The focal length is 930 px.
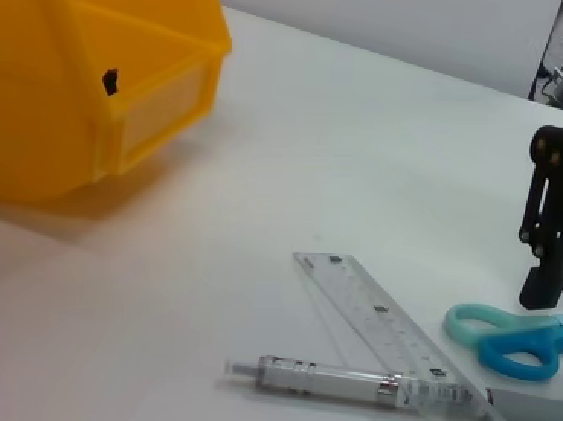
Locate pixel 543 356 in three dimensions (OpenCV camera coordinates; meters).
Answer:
(0.108, 0.060, 0.379)

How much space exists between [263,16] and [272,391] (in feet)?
1.795

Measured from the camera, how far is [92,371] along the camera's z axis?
318mm

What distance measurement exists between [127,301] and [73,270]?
0.092ft

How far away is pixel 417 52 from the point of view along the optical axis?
797mm

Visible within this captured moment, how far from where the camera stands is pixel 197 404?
312mm

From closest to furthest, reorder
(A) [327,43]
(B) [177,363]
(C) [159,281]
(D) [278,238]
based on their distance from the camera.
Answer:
(B) [177,363] → (C) [159,281] → (D) [278,238] → (A) [327,43]

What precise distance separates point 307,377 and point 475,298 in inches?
4.99

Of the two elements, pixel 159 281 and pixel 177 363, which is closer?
pixel 177 363

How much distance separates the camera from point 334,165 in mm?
531

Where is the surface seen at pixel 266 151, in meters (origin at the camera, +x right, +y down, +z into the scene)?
(-0.009, -0.033, 0.528)

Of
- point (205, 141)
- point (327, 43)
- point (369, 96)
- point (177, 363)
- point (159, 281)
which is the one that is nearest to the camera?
point (177, 363)

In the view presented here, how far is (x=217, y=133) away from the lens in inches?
21.11

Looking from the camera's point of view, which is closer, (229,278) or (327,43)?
(229,278)

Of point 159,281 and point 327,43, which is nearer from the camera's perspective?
point 159,281

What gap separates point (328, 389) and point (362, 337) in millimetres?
47

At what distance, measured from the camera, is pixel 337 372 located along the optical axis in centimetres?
32.7

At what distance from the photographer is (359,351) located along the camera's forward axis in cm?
35.8

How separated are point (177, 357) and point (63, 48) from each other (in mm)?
125

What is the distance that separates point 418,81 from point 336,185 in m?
0.254

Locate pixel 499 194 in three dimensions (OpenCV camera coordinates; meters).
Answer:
(0.129, -0.010, 0.544)

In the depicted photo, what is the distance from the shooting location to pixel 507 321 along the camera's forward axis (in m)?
0.400

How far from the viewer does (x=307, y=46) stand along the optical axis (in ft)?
2.457
